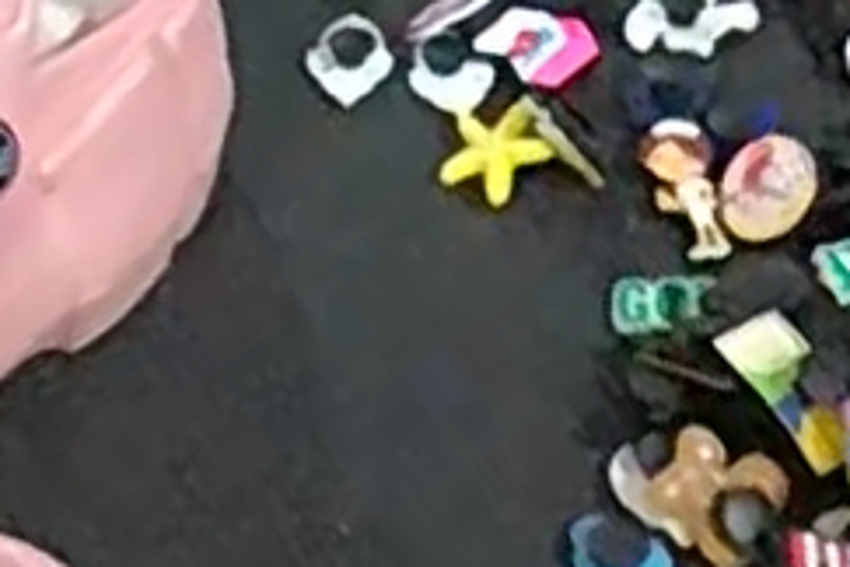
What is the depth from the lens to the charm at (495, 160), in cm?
45.7
